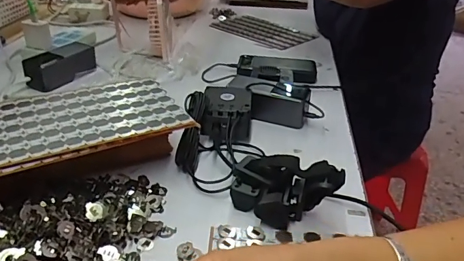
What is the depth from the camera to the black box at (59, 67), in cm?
76.3
